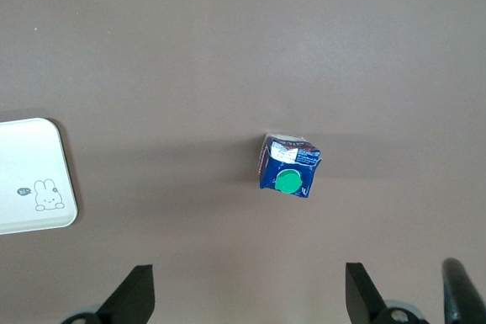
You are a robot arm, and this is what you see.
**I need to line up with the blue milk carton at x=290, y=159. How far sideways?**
1.5 in to the right

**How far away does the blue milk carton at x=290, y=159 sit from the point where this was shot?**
16.3 in

